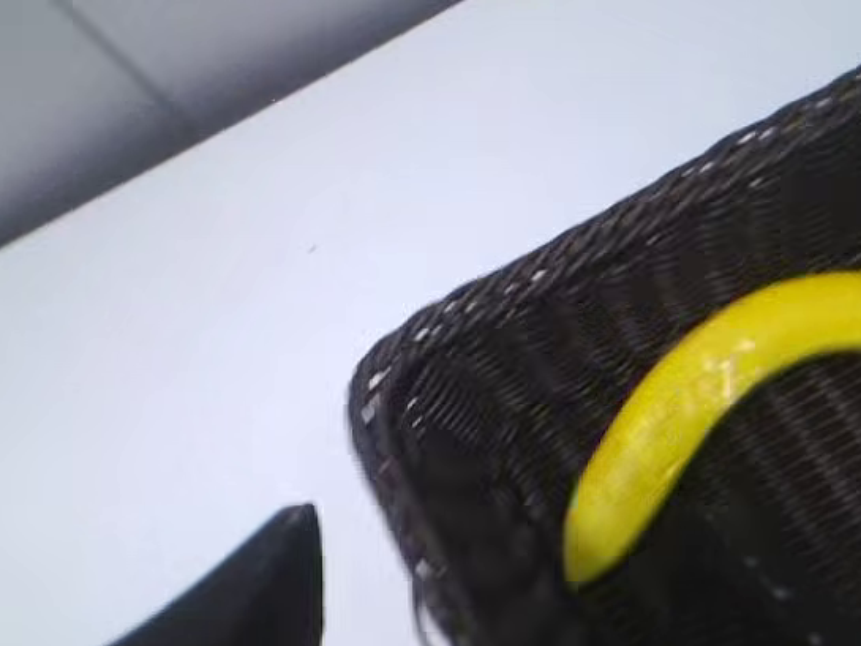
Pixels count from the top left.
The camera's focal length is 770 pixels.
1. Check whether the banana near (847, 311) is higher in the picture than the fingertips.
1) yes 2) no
1
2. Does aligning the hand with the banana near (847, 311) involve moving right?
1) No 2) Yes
2
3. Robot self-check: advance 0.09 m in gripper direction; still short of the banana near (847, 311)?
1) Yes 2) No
1
